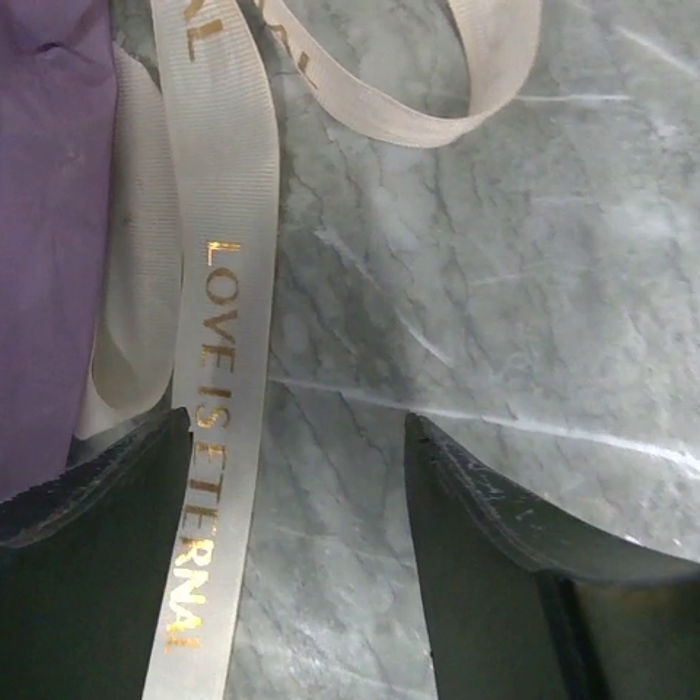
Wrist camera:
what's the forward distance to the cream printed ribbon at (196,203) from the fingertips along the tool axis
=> roughly 5.2 centimeters
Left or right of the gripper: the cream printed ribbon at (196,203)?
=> left
